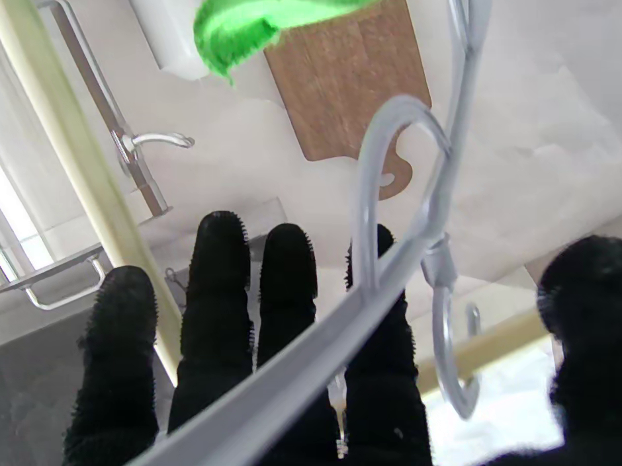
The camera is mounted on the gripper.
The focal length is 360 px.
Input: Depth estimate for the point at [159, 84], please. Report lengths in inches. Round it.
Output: 14
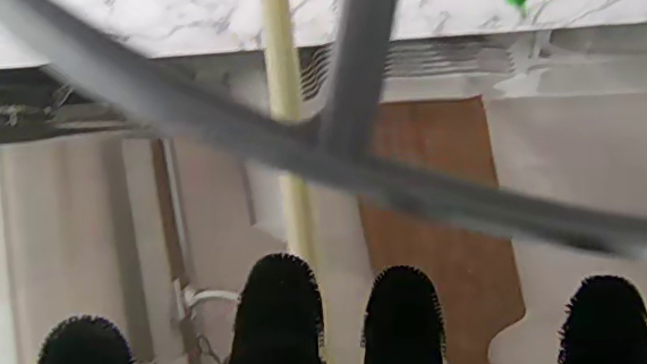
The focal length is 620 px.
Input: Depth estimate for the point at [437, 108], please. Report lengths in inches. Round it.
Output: 25
